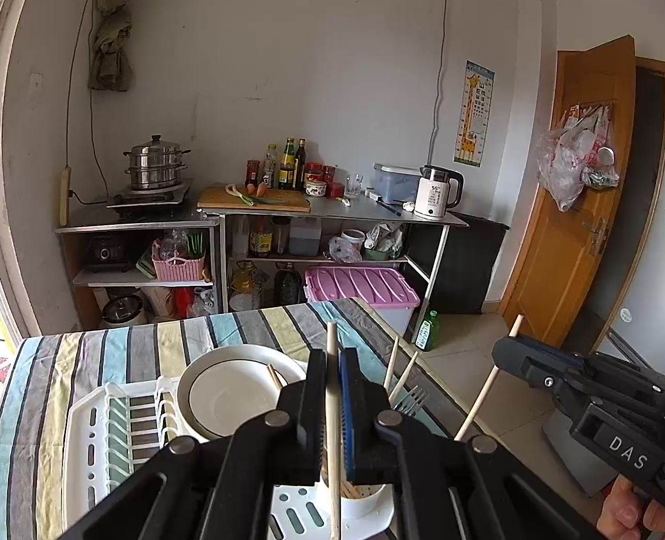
What depth does the camera see the fork at (411, 397) at?
Options: 43.1 cm | 92.6 cm | 63.2 cm | 29.4 cm
43.1 cm
What depth does the camera see the wooden door at (585, 198) at?
Options: 114.1 cm | 55.6 cm
114.1 cm
What depth does the camera see the pink-lidded box at (361, 284) at?
Options: 152.2 cm | 96.4 cm
152.2 cm
What depth does the camera see the white utensil cup at (361, 504) at?
Options: 12.1 cm | 22.5 cm | 6.5 cm
22.5 cm
What depth does the camera see the white bowl at (231, 394) at?
Options: 69.3 cm | 33.1 cm
33.1 cm
